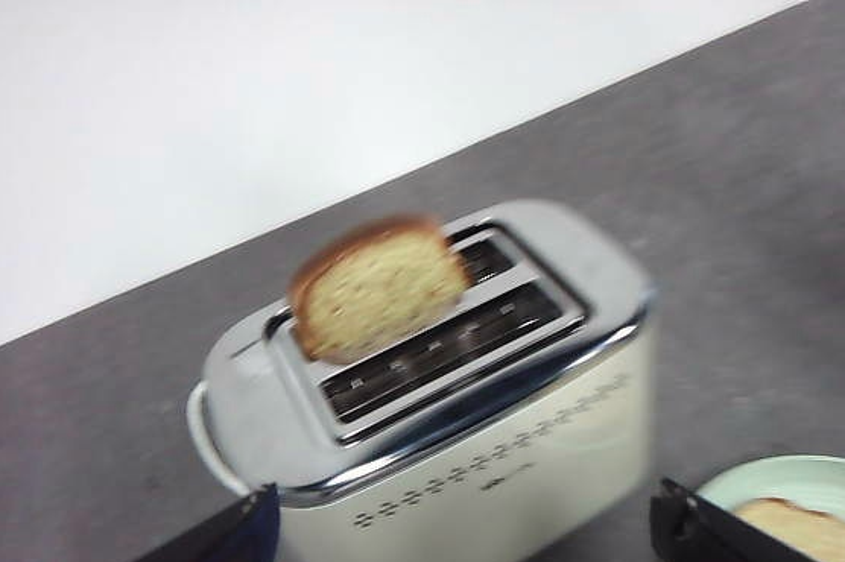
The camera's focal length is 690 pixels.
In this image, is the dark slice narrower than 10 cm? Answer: yes
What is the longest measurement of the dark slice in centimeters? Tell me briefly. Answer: 9.8 cm, roughly.
